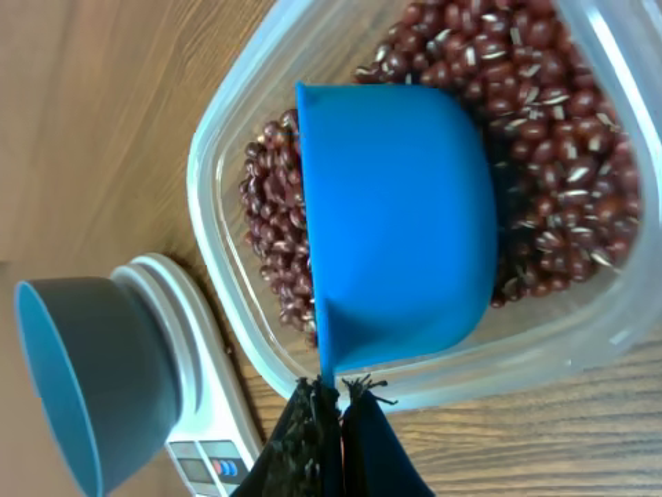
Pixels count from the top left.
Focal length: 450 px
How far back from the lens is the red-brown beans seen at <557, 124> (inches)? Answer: 4.2 in
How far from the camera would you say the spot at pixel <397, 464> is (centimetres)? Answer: 6.2 cm
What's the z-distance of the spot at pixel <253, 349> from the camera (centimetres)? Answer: 17.5 cm
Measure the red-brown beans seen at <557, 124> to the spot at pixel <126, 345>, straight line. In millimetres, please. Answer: 283 mm
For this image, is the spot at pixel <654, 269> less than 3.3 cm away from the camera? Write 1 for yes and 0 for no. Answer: 0
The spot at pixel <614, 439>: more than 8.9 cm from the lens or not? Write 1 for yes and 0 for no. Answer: 1
